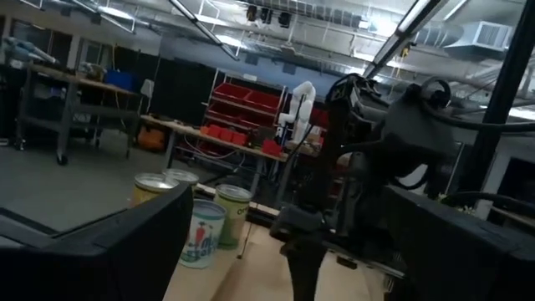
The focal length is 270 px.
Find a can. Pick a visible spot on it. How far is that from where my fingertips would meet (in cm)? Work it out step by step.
Where the fingertips would meet: at (294, 200), depth: about 11.0 cm
Can: at (209, 211), depth: about 40.7 cm
Ahead = object depth - fingertip depth = 40.7 - 11.0 = 29.7 cm
Right of the fingertips: about -10.0 cm
Down from the fingertips: about 7.0 cm
Total distance = sqrt(ahead^2 + right^2 + down^2) = sqrt(29.7^2 + (-10.0)^2 + 7.0^2) = 32.1 cm
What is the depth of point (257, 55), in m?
5.126
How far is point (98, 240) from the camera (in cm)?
6.0
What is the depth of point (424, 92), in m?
0.255
